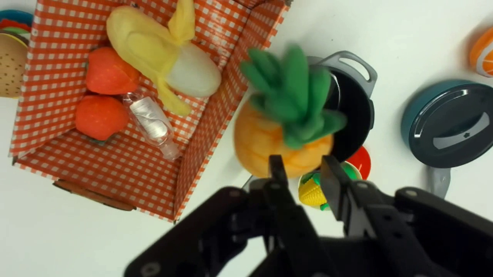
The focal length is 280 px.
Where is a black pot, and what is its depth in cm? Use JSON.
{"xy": [351, 89], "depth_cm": 27.6}
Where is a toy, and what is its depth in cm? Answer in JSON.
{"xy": [112, 76], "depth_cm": 29.1}
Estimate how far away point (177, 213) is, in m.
0.31
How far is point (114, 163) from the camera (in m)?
0.33
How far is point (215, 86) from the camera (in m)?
0.29
